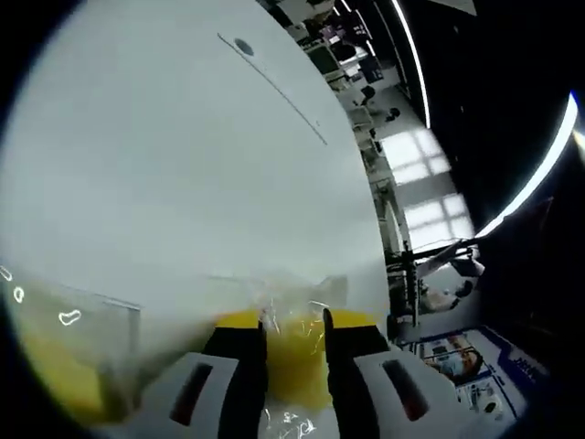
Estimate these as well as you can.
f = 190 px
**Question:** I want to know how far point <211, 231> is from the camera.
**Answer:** Approx. 11.0 cm

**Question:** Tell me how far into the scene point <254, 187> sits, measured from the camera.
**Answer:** Approx. 15.5 cm

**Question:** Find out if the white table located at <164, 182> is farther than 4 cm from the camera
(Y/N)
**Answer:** Y

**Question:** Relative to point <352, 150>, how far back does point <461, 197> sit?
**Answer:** Approx. 279.5 cm

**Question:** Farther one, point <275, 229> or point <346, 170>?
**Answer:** Point <346, 170>

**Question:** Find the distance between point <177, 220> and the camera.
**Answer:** Approx. 9.2 cm

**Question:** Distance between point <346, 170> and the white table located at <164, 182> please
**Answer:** Approx. 43.3 cm

